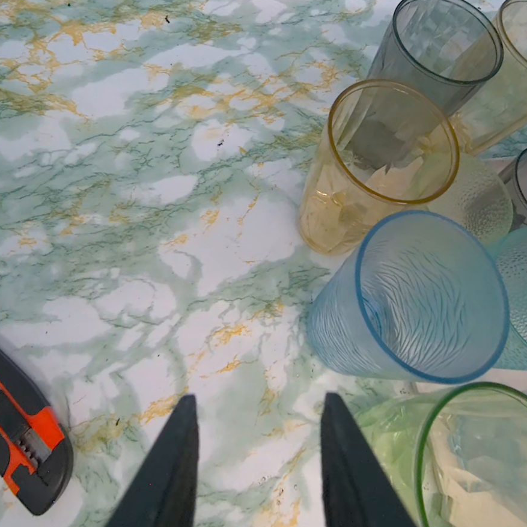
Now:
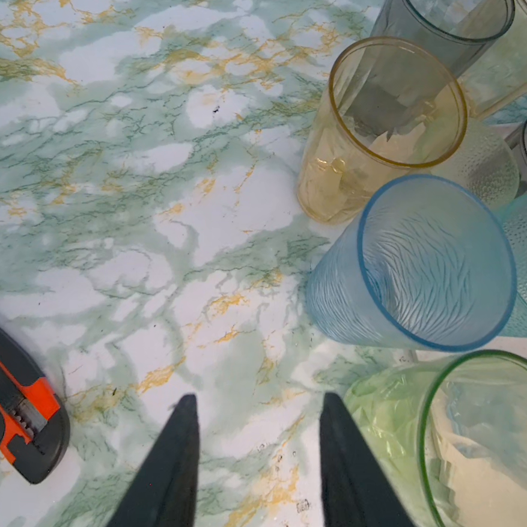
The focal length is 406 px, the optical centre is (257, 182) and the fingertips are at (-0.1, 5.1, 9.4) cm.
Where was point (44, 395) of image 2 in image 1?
[49, 425]
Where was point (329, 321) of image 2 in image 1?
[329, 352]
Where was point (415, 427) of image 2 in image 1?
[413, 458]
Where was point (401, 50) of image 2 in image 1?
[395, 91]
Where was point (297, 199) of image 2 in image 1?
[299, 231]
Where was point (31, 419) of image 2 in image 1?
[36, 448]
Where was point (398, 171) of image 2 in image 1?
[394, 207]
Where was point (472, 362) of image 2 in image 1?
[468, 394]
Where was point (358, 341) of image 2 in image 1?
[358, 372]
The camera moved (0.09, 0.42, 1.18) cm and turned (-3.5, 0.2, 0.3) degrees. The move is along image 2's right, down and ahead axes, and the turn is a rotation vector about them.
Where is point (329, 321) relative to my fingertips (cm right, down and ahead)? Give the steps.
In image 1: (329, 352)
Lens distortion: small
Without the rotation = (329, 352) rotated by (3.5, -0.2, -0.3) degrees = (327, 323)
Shift in x = 327 − 329 = -2 px, too small to triangulate
Depth by eye ≈ 27.4 cm
Right of the camera ≈ 4.9 cm
Down from the camera ≈ 8.9 cm
From the fingertips = (right, down, depth) − fingertips = (4.9, 8.9, 27.4) − (-0.1, 5.1, 9.4) = (5.0, 3.8, 18.0) cm
Is that point where the fingertips would close? no
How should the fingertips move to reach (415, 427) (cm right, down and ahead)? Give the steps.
In image 1: (413, 458)
Lens distortion: small
Without the rotation = (413, 458) rotated by (3.5, -0.2, -0.3) degrees = (407, 422)
Shift in x = 407 − 415 = -8 px, too small to triangulate
Depth by eye ≈ 17.3 cm
Right of the camera ≈ 6.7 cm
Down from the camera ≈ 9.9 cm
From the fingertips = (right, down, depth) − fingertips = (6.7, 9.9, 17.3) − (-0.1, 5.1, 9.4) = (6.8, 4.8, 7.9) cm
Is that point where the fingertips would close? no
